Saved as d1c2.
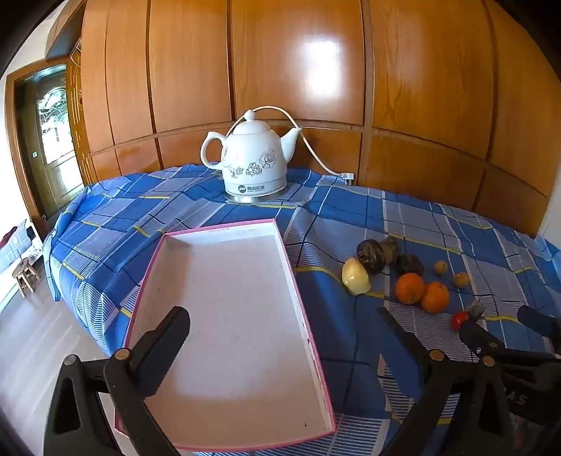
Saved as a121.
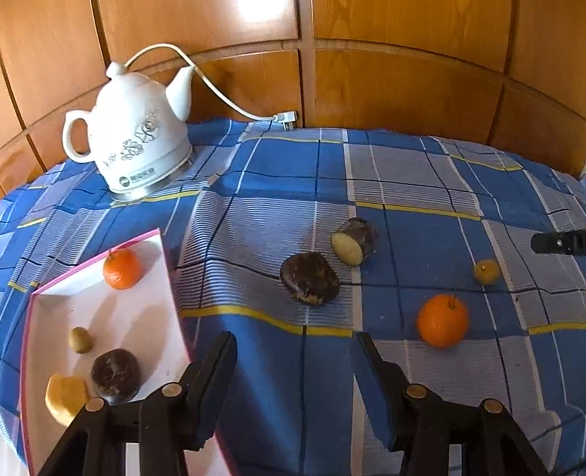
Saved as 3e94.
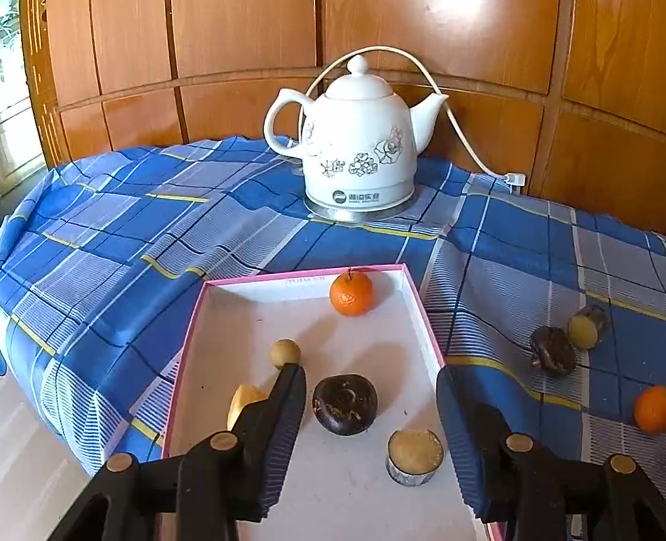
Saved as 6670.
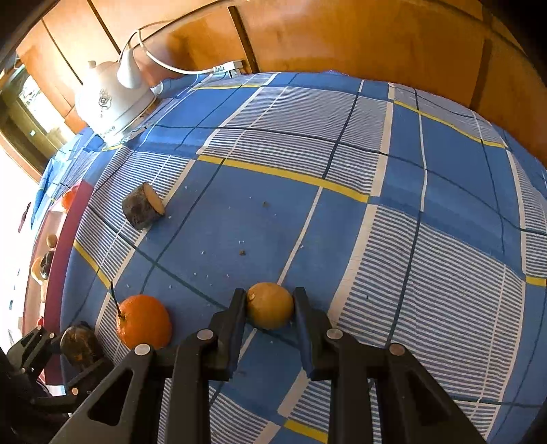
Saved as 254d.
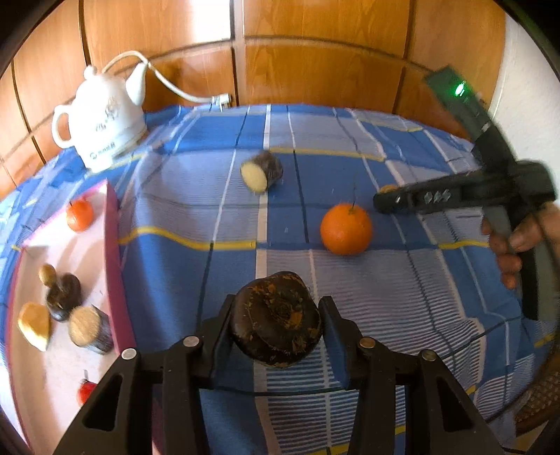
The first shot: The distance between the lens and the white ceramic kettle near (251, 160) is 41.4 cm.
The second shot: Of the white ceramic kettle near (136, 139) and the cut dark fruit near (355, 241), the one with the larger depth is the white ceramic kettle.
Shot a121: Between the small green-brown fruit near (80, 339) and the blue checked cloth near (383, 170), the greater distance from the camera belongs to the blue checked cloth.
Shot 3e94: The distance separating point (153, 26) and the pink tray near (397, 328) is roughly 85.0 cm.
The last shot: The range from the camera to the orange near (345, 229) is 14.8 cm.
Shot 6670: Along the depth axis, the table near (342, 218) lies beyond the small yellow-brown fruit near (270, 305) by 3.0 cm.
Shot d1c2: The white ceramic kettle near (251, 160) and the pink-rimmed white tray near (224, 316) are 31.2 cm apart.
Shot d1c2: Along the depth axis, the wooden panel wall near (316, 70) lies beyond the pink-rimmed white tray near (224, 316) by 18.3 cm.
